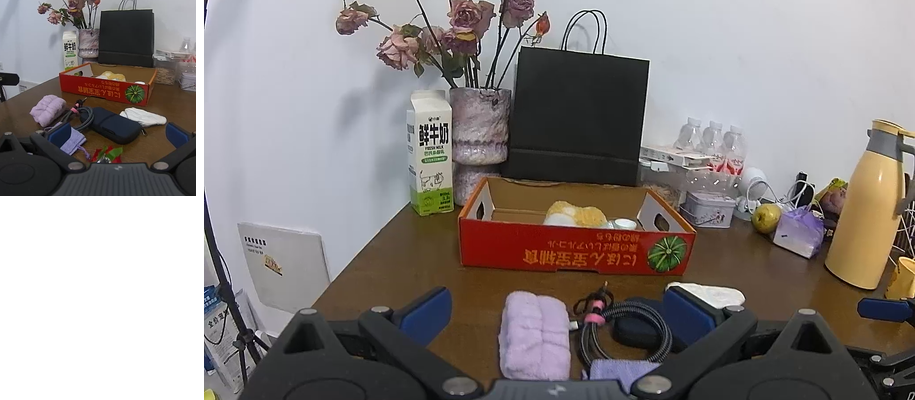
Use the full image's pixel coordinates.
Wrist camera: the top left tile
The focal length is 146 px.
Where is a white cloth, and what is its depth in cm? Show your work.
Location: (143, 116)
Endpoints: (121, 111), (163, 124)
Size in pixels = sqrt((163 - 121)^2 + (124 - 111)^2) = 44 px
Actual size ≈ 11.1 cm
Depth = focal length * actual size / size in pixels = 146 * 11.1 / 44 = 36.8 cm
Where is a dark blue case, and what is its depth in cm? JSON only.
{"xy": [114, 125], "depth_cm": 29.3}
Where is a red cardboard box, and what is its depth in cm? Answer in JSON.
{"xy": [105, 90], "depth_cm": 45.5}
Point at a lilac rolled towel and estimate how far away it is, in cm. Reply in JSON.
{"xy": [48, 110], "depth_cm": 31.9}
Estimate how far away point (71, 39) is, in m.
0.663
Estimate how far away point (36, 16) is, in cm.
87.8
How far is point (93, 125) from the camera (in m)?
0.301
